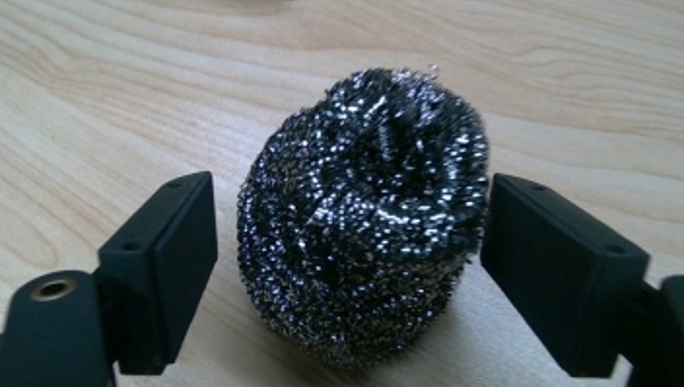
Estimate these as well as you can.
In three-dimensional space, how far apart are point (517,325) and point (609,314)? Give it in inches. 2.1 in
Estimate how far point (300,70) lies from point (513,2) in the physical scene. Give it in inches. 3.9 in
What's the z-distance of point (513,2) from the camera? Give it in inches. 7.2 in
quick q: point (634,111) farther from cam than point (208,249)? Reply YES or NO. YES
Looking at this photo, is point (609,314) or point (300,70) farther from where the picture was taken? Point (300,70)
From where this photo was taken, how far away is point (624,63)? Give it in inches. 6.6 in
